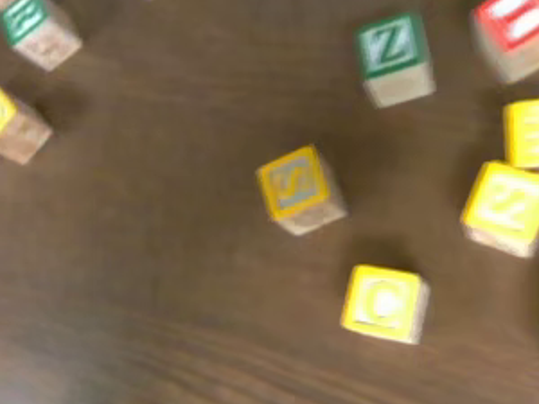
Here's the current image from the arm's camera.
To fit around the block at (299, 182), the fingers should spread 3.7 cm.
